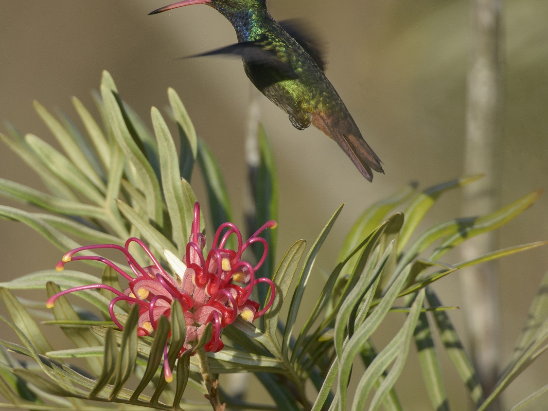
Operator: Please identify which of the narrow green leaf at (265, 203) and the pink grevillea flower at (197, 285) is nearest the camera.
Options: the pink grevillea flower | the narrow green leaf
Robot: the pink grevillea flower
Operator: How much is the width of the pink grevillea flower at (197, 285)?
Options: 6.4 cm | 13.5 cm | 28.5 cm | 60.4 cm
Robot: 6.4 cm
Operator: How much jaw opening does the narrow green leaf at (265, 203) require (cm)?
Robot: 0.8 cm.
Operator: Estimate the camera's range to the hummingbird at (283, 65).
Options: 29.5 cm | 58.2 cm
Robot: 29.5 cm
